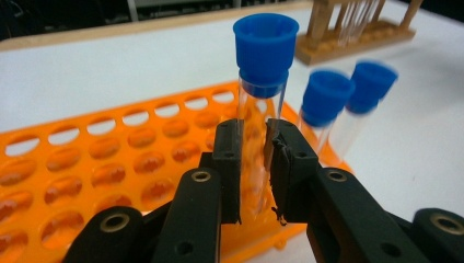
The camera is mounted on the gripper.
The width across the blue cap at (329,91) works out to 0.6 inches.
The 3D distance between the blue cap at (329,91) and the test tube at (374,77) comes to 1.0 inches.
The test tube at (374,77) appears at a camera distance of 3.7 inches.
